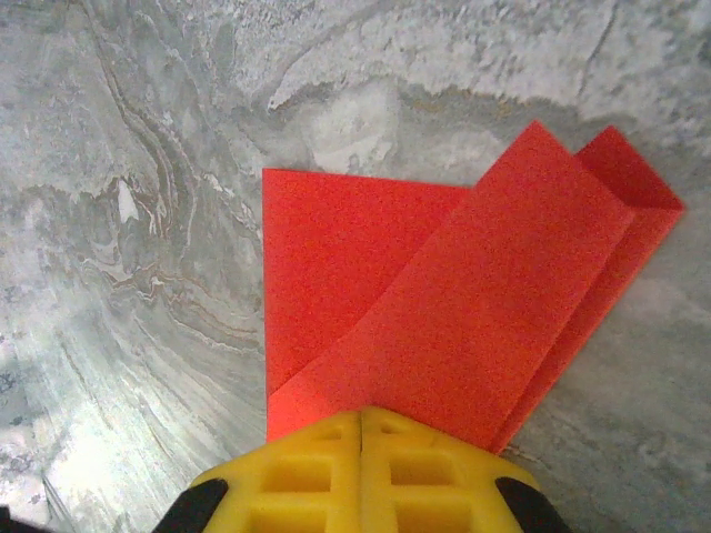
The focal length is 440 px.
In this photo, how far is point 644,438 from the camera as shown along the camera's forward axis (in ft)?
0.19

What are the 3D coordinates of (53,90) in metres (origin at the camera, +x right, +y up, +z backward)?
(-0.160, 0.093, -0.227)

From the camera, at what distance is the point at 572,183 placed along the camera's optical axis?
0.188 ft

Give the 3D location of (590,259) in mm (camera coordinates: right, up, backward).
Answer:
(31, 1, -57)

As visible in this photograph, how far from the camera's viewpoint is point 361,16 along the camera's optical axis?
0.256 ft

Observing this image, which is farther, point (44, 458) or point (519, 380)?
point (44, 458)

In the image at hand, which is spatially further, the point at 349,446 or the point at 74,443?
the point at 74,443

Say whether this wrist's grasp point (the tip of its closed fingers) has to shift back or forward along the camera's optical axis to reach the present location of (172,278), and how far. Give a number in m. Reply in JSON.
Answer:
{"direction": "forward", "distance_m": 0.065}

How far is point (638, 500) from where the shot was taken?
60 millimetres

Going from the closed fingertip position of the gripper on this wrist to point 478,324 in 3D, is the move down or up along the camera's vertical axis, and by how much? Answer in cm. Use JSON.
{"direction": "up", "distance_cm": 2.6}

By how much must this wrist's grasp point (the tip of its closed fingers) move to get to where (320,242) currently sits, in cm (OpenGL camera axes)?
(-0.9, 4.1, -0.1)

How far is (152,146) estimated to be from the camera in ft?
0.49

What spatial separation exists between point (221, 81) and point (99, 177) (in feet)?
0.39

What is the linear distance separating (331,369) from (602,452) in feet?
0.18

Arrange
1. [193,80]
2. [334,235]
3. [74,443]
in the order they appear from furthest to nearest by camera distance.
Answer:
[74,443] > [193,80] > [334,235]

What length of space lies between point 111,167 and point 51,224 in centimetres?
14.1

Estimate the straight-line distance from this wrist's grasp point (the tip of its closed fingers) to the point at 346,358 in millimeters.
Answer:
16

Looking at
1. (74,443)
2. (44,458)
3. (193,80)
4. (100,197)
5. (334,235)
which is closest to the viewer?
(334,235)

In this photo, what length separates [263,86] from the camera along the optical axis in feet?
0.33

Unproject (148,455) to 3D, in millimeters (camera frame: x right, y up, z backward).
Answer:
(-108, -98, -223)

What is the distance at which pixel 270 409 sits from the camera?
120 millimetres

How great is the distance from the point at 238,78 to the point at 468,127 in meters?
0.07

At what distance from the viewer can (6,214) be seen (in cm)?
42.1

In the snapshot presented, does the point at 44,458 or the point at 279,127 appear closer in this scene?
the point at 279,127

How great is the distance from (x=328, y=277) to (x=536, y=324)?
0.148 feet

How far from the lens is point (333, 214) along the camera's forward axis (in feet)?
0.30

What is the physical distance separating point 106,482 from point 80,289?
153 mm
